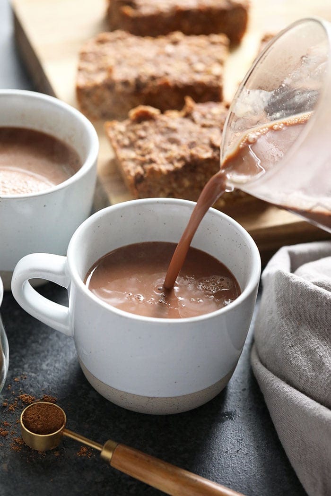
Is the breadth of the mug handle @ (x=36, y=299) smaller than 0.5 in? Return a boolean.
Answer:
False
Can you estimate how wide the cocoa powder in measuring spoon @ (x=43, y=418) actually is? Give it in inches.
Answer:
0.8 in
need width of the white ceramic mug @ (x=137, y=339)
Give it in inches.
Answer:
4.2 in
